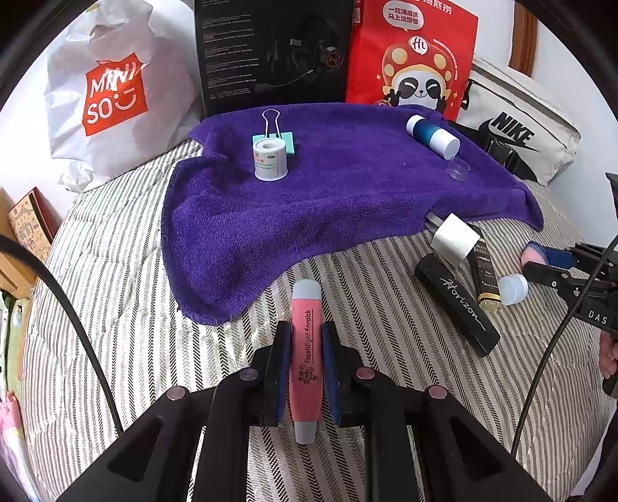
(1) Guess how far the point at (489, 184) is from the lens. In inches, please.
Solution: Estimated at 8.6in.
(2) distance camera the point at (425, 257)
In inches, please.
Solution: Around 5.7in.
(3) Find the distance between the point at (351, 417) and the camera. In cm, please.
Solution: That's 6.5cm.
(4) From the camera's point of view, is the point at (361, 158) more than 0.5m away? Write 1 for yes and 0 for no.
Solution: 0
